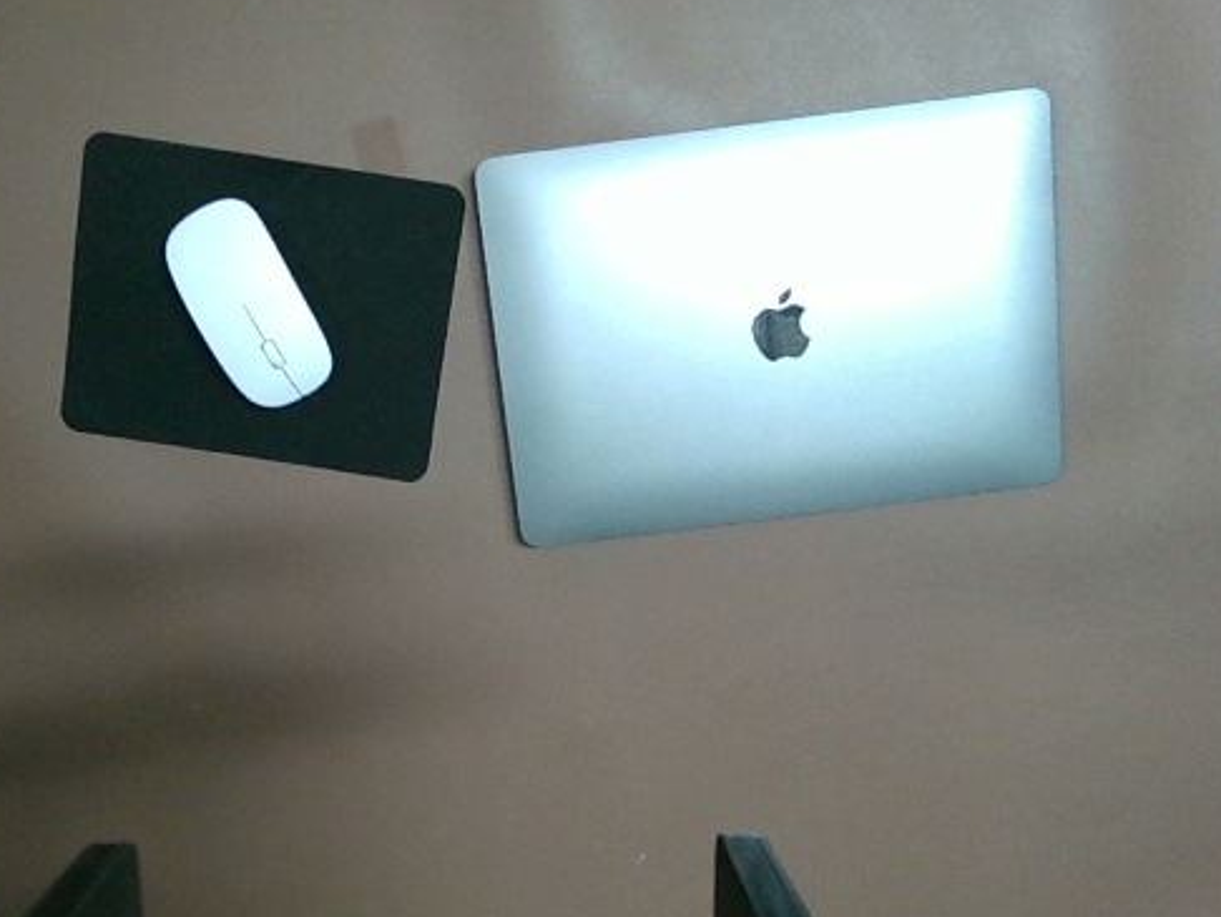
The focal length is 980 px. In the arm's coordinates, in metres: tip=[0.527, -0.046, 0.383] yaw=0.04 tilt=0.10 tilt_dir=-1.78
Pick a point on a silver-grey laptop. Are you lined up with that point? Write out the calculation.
Silver-grey laptop: pixel (765, 320)
Going straight down, the gripper lands at: (493, 479)
Gap right in the picture: about 0.148 m
Gap up in the picture: about 0.084 m
Picture right, in the arm's axes = (cos(yaw), sin(yaw)) = (cos(0.04), sin(0.04)) = (0.999, 0.040)
Picture up, in the arm's axes = (-sin(yaw), cos(yaw)) = (-0.040, 0.999)
Move = gap right * picture right + gap up * picture up = 0.148 * (0.999, 0.040) + 0.084 * (-0.040, 0.999) = (0.144, 0.090) m
Goal = tip + move = (0.527, -0.046) + (0.144, 0.090) = (0.671, 0.044) m
Distance to move = sqrt(0.144^2 + 0.090^2) = 0.170 m
Lined up (within 0.02 m)? 0.170 >= 0.02, so no
